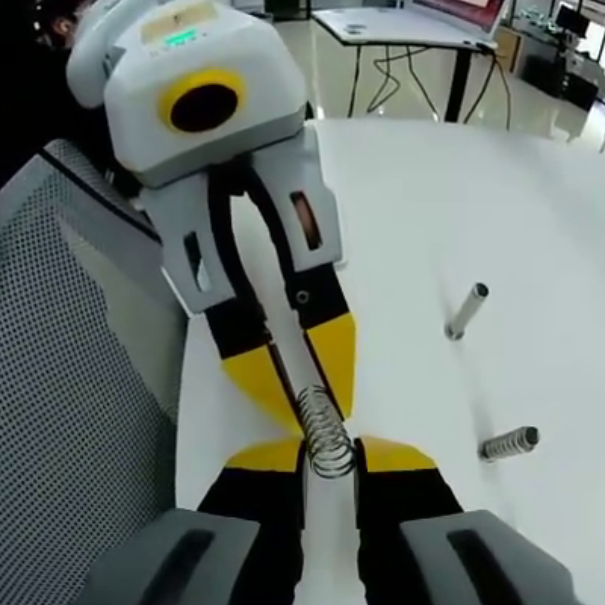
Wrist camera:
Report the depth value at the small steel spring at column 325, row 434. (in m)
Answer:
approx. 0.116m
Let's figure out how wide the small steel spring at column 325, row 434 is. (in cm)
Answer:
approx. 1.6cm
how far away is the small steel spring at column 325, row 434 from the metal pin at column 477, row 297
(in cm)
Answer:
approx. 13.3cm
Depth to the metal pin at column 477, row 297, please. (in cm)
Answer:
approx. 18.7cm
